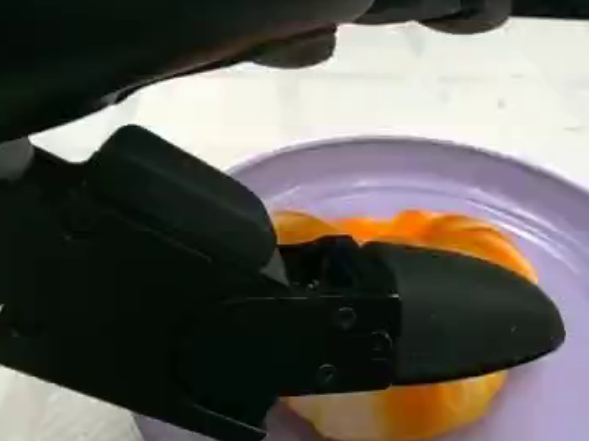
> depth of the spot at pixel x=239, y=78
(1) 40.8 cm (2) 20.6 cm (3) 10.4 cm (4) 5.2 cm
1
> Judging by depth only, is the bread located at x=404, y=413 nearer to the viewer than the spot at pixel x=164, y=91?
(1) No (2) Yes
2
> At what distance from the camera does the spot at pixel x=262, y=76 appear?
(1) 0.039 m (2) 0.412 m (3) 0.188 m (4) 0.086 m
2
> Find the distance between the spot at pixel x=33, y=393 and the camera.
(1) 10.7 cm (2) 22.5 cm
2
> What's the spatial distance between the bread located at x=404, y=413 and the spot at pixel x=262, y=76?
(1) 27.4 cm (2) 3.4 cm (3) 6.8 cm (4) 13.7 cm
1
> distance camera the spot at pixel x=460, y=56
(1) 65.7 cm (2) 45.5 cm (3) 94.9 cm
2
